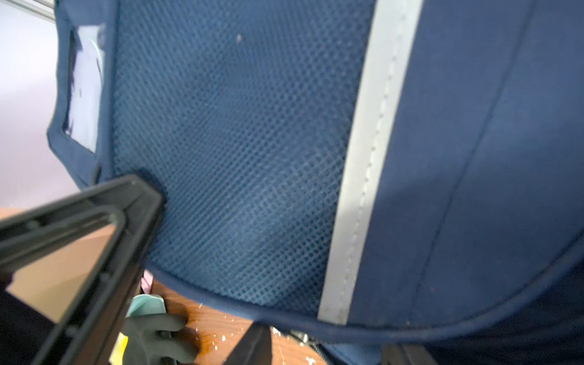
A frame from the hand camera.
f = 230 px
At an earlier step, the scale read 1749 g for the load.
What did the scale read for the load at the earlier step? The scale read 1749 g.
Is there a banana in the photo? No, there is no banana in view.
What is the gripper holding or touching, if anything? It seems to be touching a navy blue fabric item, though the contact isn't fully clear.
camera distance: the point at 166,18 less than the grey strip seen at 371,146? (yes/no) No
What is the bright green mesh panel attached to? The mesh is blue, not green; it's on a navy fabric item.
